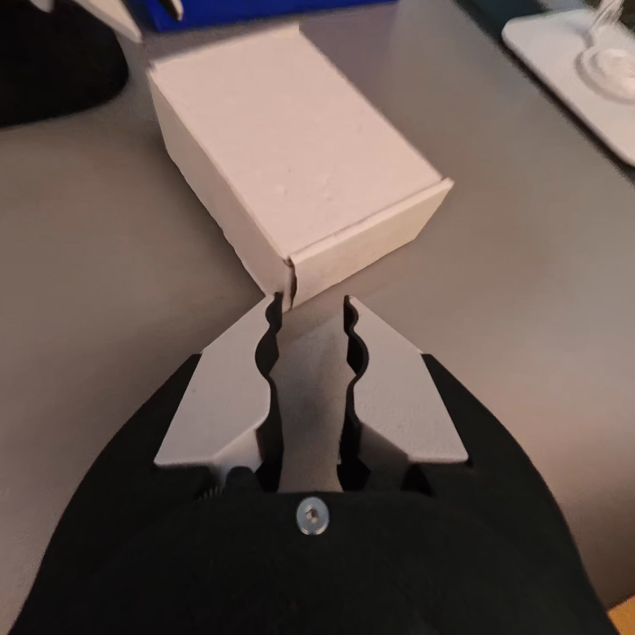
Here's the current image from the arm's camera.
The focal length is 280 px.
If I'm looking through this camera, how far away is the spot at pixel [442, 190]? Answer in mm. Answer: 155 mm
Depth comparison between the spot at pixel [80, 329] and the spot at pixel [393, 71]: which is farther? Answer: The spot at pixel [393, 71]
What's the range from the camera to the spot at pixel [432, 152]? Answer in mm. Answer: 241 mm
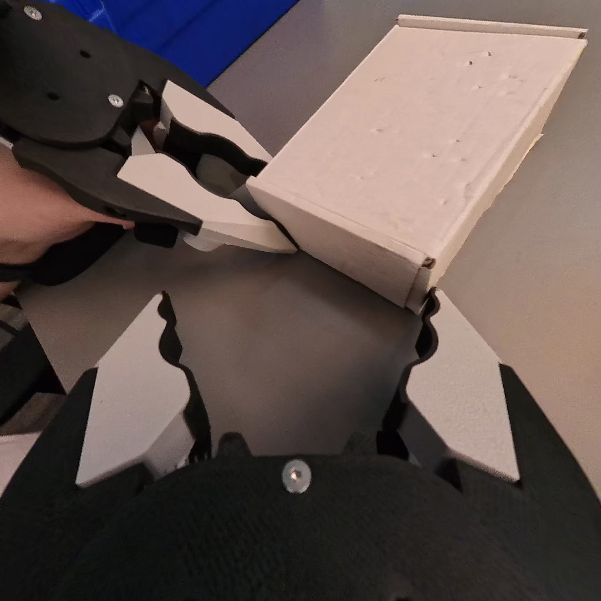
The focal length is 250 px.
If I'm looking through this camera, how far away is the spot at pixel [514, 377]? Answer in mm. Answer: 75 mm
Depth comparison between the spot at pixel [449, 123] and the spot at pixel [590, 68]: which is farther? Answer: The spot at pixel [590, 68]
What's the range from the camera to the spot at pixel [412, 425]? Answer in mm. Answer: 67 mm
